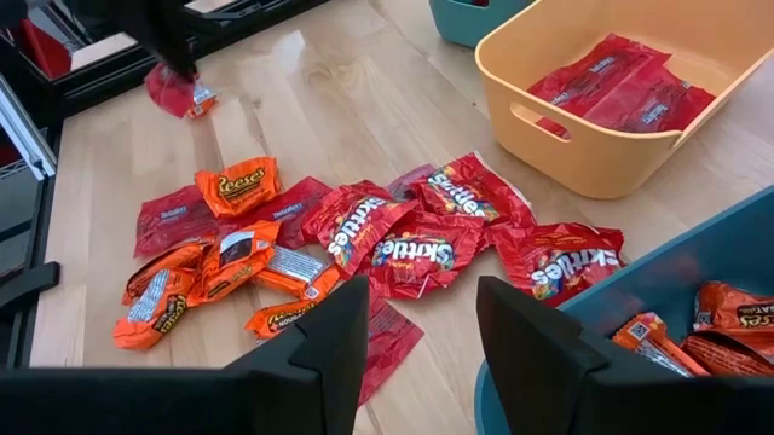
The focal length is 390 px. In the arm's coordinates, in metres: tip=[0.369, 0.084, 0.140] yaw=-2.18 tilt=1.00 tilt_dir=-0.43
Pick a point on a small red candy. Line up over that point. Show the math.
Small red candy: pixel (182, 93)
Going straight down, the gripper lands at: (476, 394)
Gap right in the picture ≈ -0.195 m
Gap up in the picture ≈ 0.214 m
Picture right, in the arm's axes = (cos(yaw), sin(yaw)) = (cos(-2.18), sin(-2.18)) = (-0.572, -0.820)
Picture up, in the arm's axes = (-sin(yaw), cos(yaw)) = (0.820, -0.572)
Move = gap right × picture right + gap up × picture up = -0.195 × (-0.572, -0.820) + 0.214 × (0.820, -0.572) = (0.287, 0.037) m
Goal = tip + move = (0.369, 0.084) + (0.287, 0.037) = (0.656, 0.121) m
Length of the move = √(0.287² + 0.037²) = 0.289 m
Lined up before the move (within 0.02 m)? 0.289 ≥ 0.02, so no
